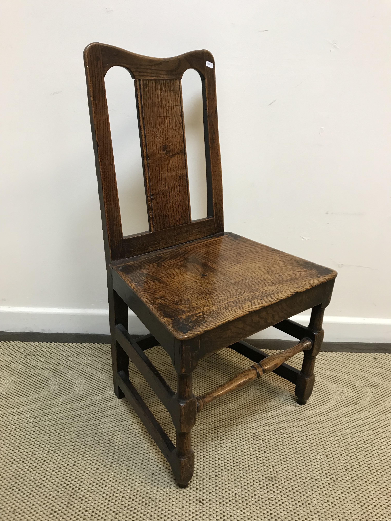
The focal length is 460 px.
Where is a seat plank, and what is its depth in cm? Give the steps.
Pixel: (216, 281)
Edge pixels: (132, 289), (335, 272)
Span in pixels = √((335 − 132)² + (289 − 272)²) = 204 px
Physical span ≈ 47.0 cm
Depth = focal length × physical span ÷ span in pixels = 460 × 47.0 ÷ 204 = 106.0 cm
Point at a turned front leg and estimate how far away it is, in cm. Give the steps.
Pixel: (184, 434)
Edge pixels: (183, 487), (186, 375)
Span in pixels = √((186 − 183)² + (487 − 375)²) = 112 px
Physical span ≈ 25.0 cm
Depth = focal length × physical span ÷ span in pixels = 460 × 25.0 ÷ 112 = 102.7 cm
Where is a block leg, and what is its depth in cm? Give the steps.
Pixel: (117, 348)
Edge pixels: (109, 269), (121, 397)
Span in pixels = √((121 − 109)² + (397 − 269)²) = 129 px
Physical span ≈ 33.7 cm
Depth = focal length × physical span ÷ span in pixels = 460 × 33.7 ÷ 129 = 120.2 cm
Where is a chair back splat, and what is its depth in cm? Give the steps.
Pixel: (156, 149)
Edge pixels: (146, 57), (165, 246)
Span in pixels = √((165 − 146)² + (246 − 57)²) = 190 px
Physical span ≈ 47.4 cm
Depth = focal length × physical span ÷ span in pixels = 460 × 47.4 ÷ 190 = 114.8 cm
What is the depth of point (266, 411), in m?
1.298
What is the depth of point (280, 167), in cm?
138.5
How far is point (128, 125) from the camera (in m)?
1.315
